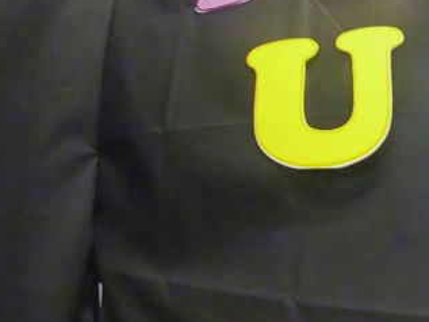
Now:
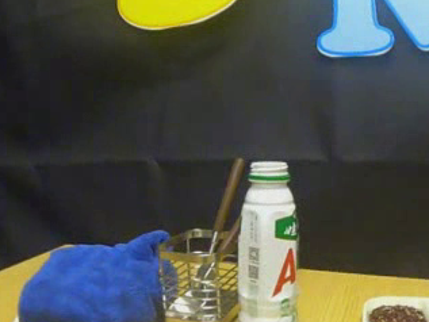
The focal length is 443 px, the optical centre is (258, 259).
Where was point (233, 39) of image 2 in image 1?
[369, 182]
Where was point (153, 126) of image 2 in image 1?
[294, 263]
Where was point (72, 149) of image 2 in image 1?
[208, 271]
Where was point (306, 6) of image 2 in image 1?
out of view
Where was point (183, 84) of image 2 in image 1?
[325, 226]
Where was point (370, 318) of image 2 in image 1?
out of view
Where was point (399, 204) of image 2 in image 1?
out of view
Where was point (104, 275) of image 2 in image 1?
out of view
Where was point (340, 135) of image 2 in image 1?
out of view
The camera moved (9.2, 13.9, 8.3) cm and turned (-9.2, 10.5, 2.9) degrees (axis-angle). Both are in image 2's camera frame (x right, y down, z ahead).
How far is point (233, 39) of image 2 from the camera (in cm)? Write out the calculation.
Match in image 1: (369, 182)
Lens distortion: too large to triangulate
Depth ≈ 61.7 cm
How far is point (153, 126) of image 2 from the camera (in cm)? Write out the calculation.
Match in image 1: (294, 263)
Lens distortion: too large to triangulate
Depth ≈ 70.7 cm
